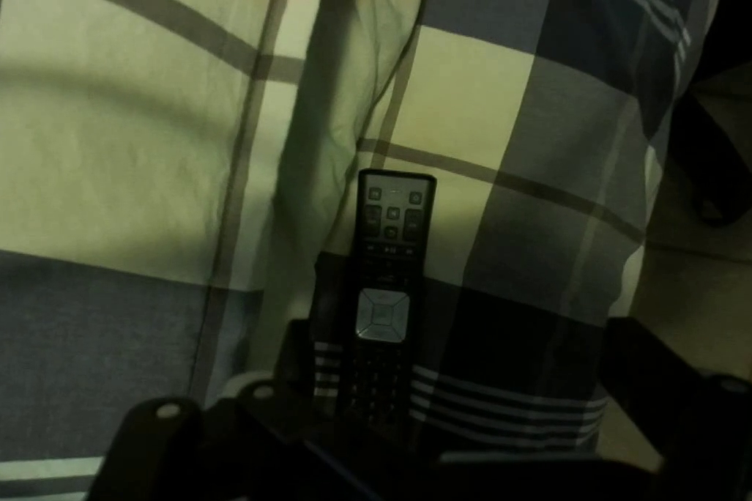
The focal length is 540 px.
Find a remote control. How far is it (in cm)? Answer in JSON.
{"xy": [386, 293], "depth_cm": 35.2}
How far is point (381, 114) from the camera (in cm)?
34.3
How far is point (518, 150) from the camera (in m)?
0.35
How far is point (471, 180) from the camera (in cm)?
35.0
